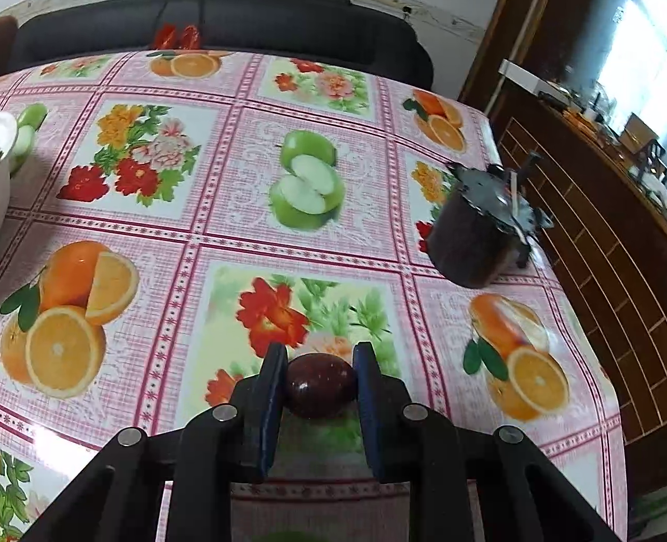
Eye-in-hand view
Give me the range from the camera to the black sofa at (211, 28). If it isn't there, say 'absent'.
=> 796 mm.
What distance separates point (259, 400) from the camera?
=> 82 mm.
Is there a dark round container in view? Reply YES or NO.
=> YES.
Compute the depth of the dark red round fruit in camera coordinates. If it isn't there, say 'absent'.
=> 98 mm.
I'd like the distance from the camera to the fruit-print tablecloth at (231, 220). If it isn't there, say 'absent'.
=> 177 mm.
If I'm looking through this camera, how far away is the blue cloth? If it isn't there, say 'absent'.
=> absent
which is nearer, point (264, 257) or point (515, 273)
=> Point (264, 257).
